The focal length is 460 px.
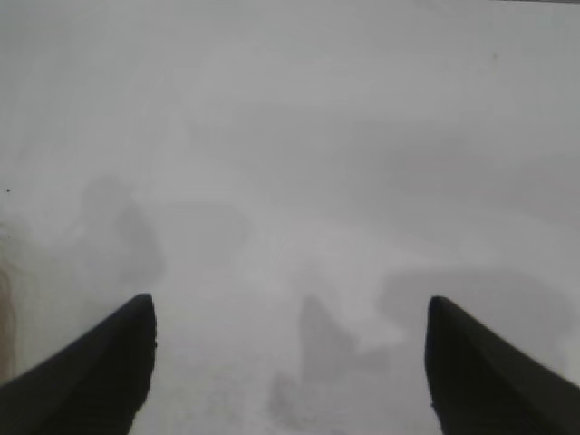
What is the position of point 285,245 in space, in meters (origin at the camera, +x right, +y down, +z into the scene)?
(-0.004, 0.021, 0.261)

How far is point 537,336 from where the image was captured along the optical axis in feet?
0.676

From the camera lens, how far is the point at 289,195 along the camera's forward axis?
0.271 meters

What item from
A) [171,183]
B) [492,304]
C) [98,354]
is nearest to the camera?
[98,354]

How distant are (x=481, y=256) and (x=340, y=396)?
9.6 centimetres

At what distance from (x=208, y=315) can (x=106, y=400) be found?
0.183 metres

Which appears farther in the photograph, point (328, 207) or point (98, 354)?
point (328, 207)

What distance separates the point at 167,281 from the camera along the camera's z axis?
0.919 feet

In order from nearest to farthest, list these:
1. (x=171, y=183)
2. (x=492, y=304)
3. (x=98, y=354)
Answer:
(x=98, y=354) < (x=492, y=304) < (x=171, y=183)

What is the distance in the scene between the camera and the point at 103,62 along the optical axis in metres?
0.366

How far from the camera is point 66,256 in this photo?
313 mm

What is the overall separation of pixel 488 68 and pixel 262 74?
5.42 inches

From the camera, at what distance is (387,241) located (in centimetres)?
24.2

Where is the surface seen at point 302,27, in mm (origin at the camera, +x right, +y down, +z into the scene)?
(6, -119, 309)

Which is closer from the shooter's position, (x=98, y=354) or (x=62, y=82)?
(x=98, y=354)

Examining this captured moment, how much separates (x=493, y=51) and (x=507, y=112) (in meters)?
0.039

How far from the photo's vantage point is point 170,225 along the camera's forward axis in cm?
29.3

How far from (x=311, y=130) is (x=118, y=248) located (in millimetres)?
145

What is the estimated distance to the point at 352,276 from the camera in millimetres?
242

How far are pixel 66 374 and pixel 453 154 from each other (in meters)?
0.213

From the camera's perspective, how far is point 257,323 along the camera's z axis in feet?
0.826

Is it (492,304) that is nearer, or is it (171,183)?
(492,304)

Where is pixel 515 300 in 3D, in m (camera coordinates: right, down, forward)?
(0.101, 0.042, 0.214)
